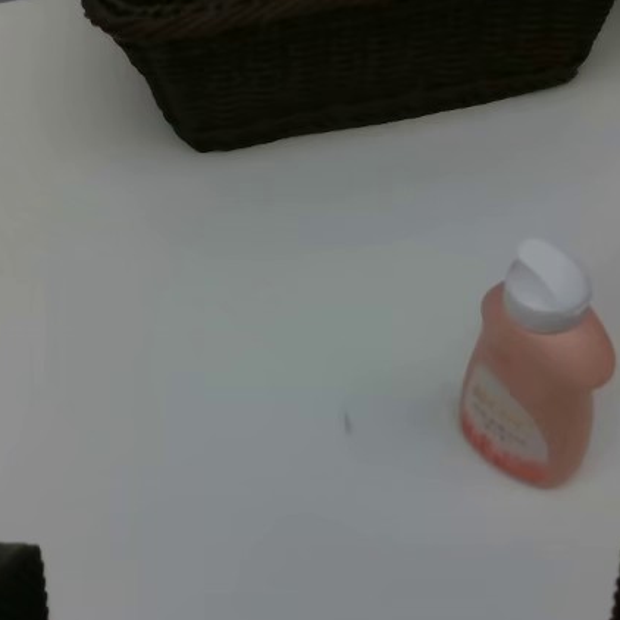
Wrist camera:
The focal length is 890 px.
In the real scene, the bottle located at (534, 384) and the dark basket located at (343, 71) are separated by 22.0cm, point to point.
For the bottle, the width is 4.6cm.
